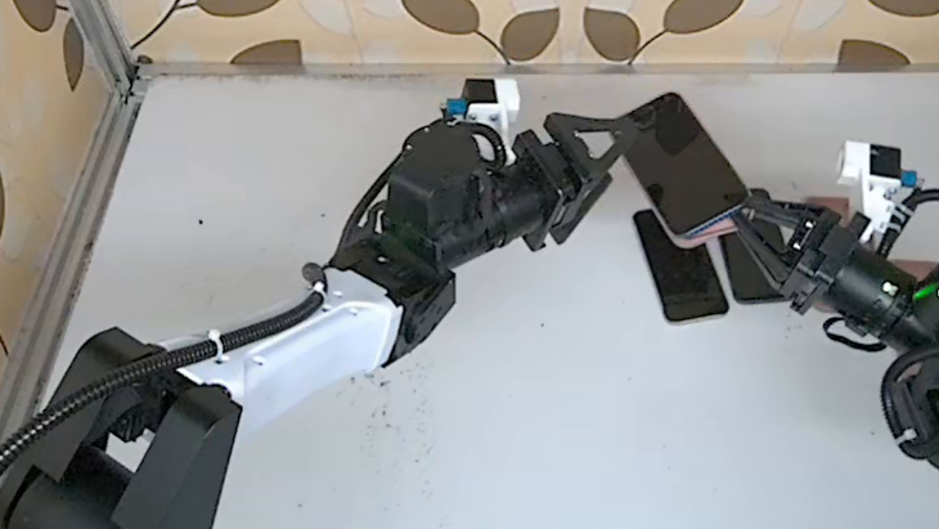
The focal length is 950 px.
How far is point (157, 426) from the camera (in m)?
0.508
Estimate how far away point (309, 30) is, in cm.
122.1
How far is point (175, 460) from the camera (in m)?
0.462
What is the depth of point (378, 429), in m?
0.926
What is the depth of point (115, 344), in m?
0.502
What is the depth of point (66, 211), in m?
1.149
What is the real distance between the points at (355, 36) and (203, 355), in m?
0.770
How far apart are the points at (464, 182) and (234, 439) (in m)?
0.251
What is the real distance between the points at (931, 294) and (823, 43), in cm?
63.8
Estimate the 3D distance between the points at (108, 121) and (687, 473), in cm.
85.5
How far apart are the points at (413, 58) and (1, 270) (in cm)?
54.2
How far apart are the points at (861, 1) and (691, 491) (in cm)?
64.4
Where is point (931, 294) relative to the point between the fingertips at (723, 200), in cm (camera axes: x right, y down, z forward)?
11.3, 6.0, -13.2
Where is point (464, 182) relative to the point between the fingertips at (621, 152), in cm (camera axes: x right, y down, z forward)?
-12.7, 2.3, -14.5
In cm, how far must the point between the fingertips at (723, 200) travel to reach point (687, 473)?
28.7
